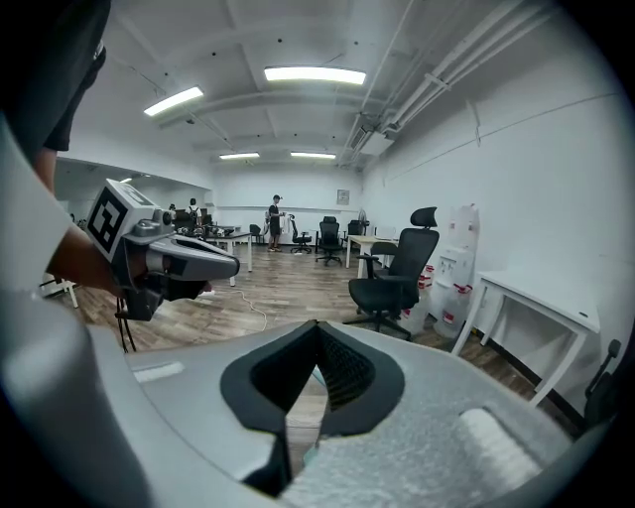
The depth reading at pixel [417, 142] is 201 cm.
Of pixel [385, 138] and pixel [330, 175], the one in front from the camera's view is pixel [385, 138].
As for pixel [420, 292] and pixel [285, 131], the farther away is pixel [285, 131].
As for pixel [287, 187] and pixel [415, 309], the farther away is pixel [287, 187].
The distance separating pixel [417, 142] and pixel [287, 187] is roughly 412 cm.
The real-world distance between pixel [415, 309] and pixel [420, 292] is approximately 17 cm.
